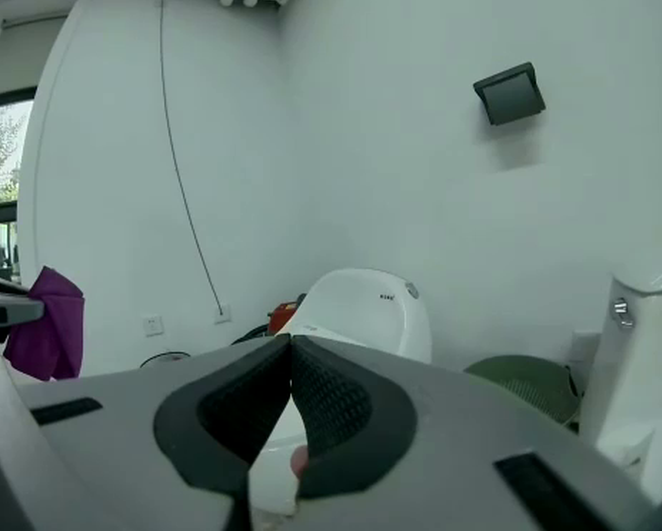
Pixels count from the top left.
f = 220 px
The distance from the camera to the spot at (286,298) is 1.267m.
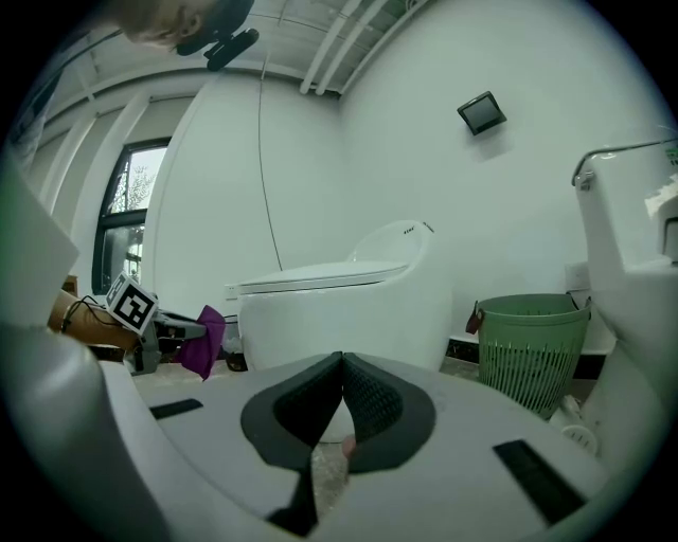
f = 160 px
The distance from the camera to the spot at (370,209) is 1.162m.
